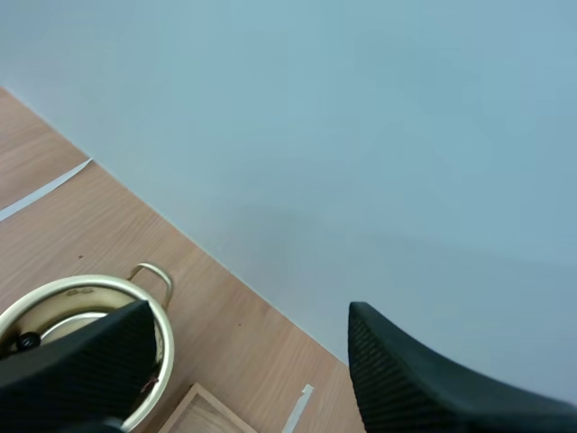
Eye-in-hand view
[request] How far is the grape at (x=27, y=341) from me, looking through this camera?
[A] 13.3 in [B] 22.8 in [C] 7.8 in
[reply] A
[request] Nearer to camera: the spot at (x=21, y=230), or the spot at (x=6, y=124)?
[A] the spot at (x=6, y=124) [B] the spot at (x=21, y=230)
[reply] B
[request] How far from the camera would you say the spot at (x=64, y=95) is?
[A] 18.2 in [B] 32.4 in [C] 57.7 in [D] 102.7 in
[reply] A
[request] Can you tell how far the spot at (x=517, y=122) is from the camera?
[A] 16.6 in [B] 33.6 in [C] 8.2 in [D] 68.0 in
[reply] C
[request] Can you tell me whether the spot at (x=500, y=127) or the spot at (x=20, y=182) is closer to the camera?
[A] the spot at (x=20, y=182) [B] the spot at (x=500, y=127)
[reply] B
[request] Tell me the distance between the camera and the spot at (x=267, y=246).
[A] 67.2 in [B] 17.3 in [C] 132.7 in [D] 34.1 in
[reply] B
